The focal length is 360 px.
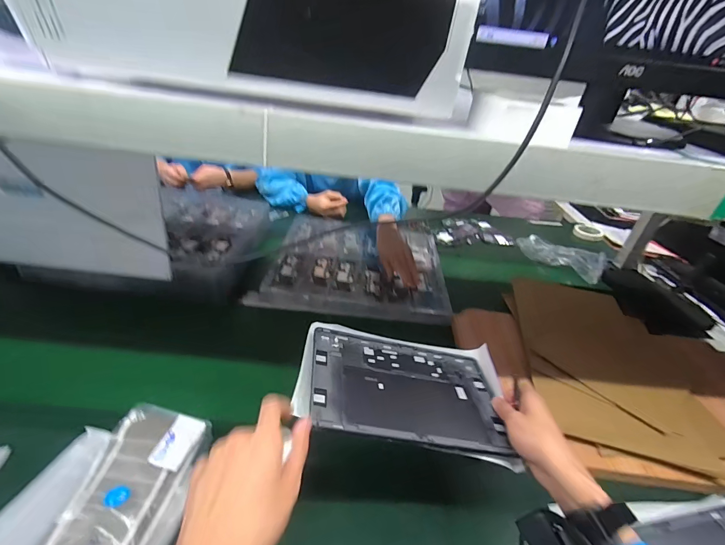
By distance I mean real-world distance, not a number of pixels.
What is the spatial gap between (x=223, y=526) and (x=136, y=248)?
58.3cm

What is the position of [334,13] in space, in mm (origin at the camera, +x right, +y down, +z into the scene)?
(-24, -219, 305)

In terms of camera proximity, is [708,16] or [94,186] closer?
[708,16]

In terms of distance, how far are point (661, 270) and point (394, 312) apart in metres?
0.921

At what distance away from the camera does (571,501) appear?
1.160ft

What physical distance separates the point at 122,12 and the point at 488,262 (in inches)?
43.04

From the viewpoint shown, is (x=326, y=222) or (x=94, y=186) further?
(x=326, y=222)

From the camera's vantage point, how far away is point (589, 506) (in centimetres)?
34.0

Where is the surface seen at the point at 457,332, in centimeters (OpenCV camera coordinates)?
(20.4, 12.9, 77.2)

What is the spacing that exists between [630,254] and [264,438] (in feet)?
4.248

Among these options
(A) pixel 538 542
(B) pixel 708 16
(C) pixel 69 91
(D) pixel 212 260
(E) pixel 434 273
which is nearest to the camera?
(C) pixel 69 91

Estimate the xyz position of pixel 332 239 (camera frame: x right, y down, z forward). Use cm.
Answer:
(-8.7, -9.5, 105.4)

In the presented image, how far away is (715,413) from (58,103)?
1.050 meters

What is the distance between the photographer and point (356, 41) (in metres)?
0.317

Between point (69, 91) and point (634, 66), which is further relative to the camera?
point (634, 66)

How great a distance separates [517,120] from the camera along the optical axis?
33.3 centimetres

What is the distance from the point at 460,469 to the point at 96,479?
0.480 meters

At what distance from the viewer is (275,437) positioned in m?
0.289

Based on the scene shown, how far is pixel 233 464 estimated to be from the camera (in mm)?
268

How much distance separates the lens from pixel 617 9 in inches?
15.92

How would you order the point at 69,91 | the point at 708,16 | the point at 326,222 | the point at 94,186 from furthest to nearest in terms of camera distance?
the point at 326,222, the point at 94,186, the point at 708,16, the point at 69,91

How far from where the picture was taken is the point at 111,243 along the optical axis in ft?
2.181

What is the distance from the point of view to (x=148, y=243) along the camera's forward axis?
2.215 ft
